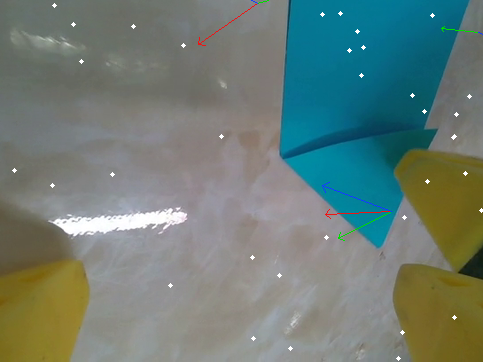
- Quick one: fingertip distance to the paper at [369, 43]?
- Estimated at 11.5 centimeters.
